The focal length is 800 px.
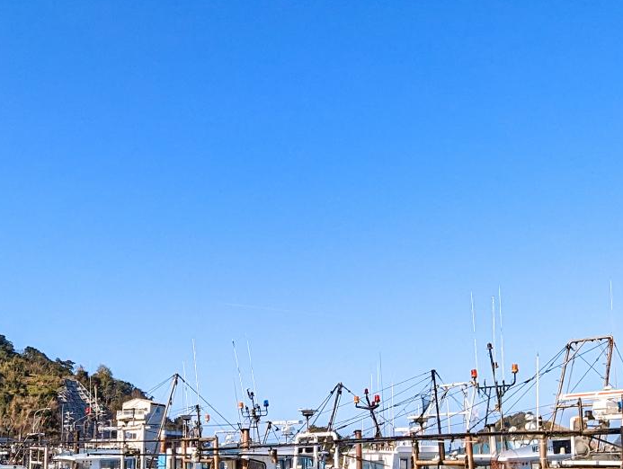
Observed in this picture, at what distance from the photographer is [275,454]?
29936 mm

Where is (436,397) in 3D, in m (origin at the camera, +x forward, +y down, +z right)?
(30.11, 6.37, 4.75)

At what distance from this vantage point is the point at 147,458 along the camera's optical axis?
3536 centimetres

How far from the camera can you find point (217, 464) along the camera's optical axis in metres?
29.6

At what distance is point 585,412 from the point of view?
78.3 ft

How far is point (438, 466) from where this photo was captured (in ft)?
83.6

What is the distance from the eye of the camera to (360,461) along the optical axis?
77.2 ft

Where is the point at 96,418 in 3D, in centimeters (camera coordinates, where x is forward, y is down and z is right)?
(4859, 1163, -1335)

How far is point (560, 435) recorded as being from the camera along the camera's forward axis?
16899 mm

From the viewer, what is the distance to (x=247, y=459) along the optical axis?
31231 mm

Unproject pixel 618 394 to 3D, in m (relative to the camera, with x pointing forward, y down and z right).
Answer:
(22.06, 4.58, 8.52)

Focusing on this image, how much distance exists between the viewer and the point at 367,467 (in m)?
27.5
